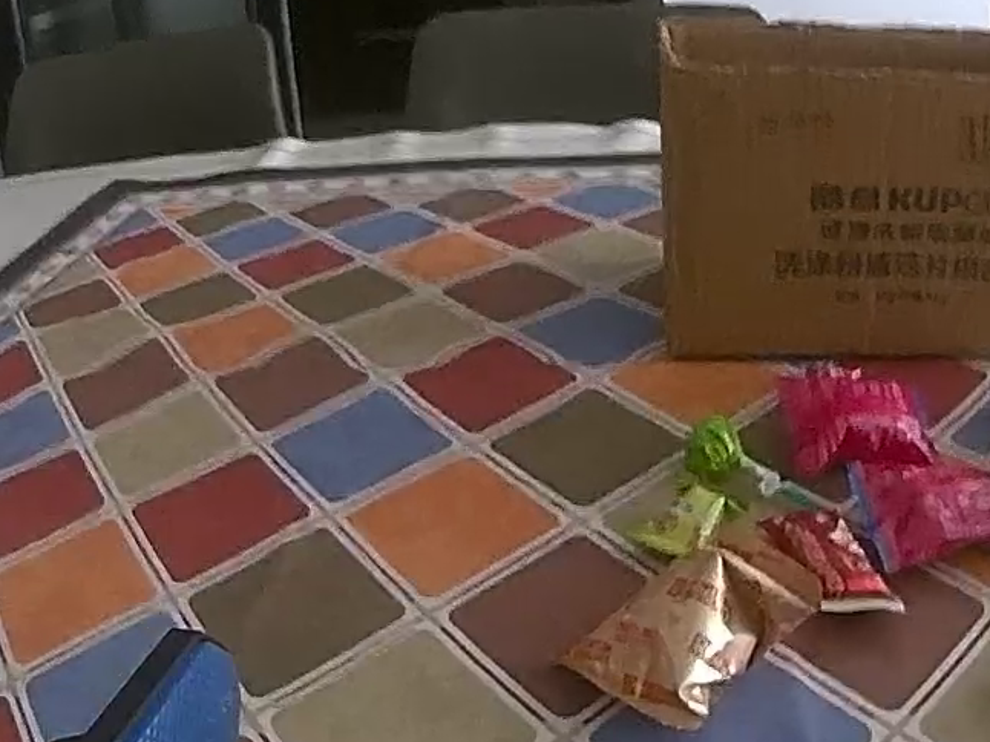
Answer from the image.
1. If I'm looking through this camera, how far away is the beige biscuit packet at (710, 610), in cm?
27.9cm
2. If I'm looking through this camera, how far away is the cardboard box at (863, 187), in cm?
42.6cm
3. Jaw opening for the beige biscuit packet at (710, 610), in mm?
40mm
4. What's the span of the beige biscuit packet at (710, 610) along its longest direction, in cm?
5.8cm
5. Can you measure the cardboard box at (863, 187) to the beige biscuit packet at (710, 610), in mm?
232mm
